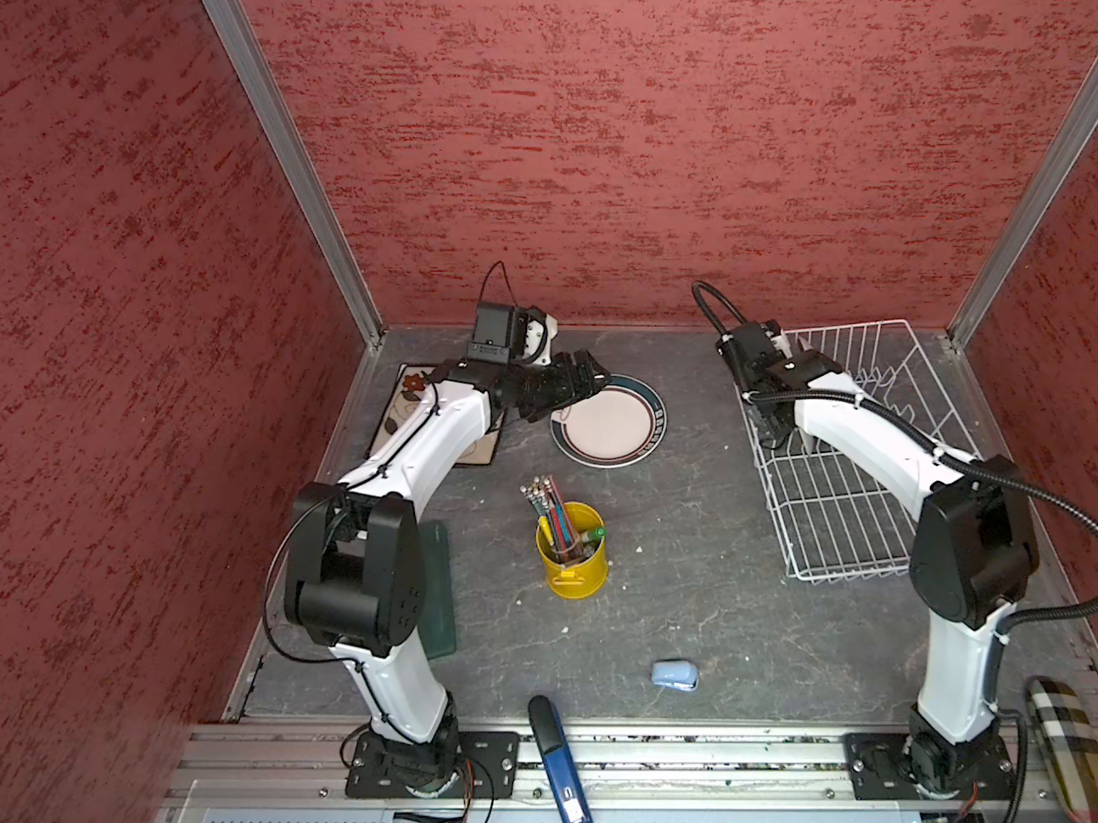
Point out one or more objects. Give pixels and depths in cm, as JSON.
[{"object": "square floral plate", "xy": [484, 450], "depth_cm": 102.5}, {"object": "plaid tape roll", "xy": [1078, 760], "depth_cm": 73.1}, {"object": "yellow pencil cup", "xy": [574, 565], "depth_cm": 80.3}, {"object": "coloured pencils bundle", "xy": [548, 502], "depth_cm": 80.4}, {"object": "green rectangular block", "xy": [436, 638], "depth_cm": 83.9}, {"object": "blue black stapler", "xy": [541, 708], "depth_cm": 74.6}]
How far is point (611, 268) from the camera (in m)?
1.170
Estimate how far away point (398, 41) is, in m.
0.855
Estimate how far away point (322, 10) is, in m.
0.827
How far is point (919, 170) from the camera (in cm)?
101.4
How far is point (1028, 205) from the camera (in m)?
1.041
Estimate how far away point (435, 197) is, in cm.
104.7
